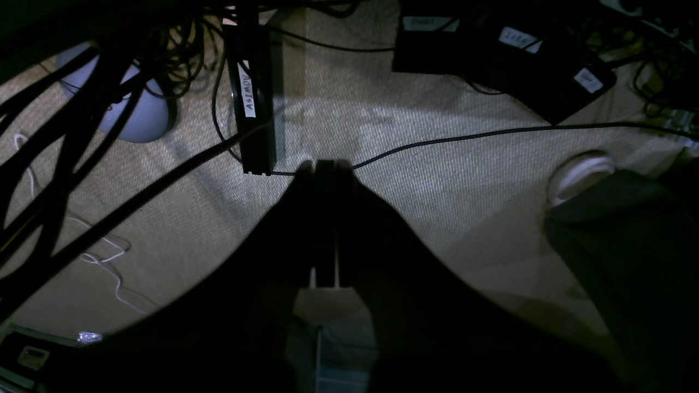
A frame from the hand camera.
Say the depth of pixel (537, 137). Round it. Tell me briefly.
62 cm, roughly.
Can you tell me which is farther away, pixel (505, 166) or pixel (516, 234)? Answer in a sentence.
Pixel (516, 234), it's more distant.
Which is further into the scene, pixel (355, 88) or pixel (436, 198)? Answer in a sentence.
Pixel (436, 198) is deeper.
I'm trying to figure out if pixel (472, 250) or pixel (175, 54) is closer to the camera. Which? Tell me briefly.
Going with pixel (175, 54).
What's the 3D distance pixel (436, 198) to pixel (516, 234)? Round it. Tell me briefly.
About 26 cm, straight-line.
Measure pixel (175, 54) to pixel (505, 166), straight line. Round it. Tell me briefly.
About 70 cm.
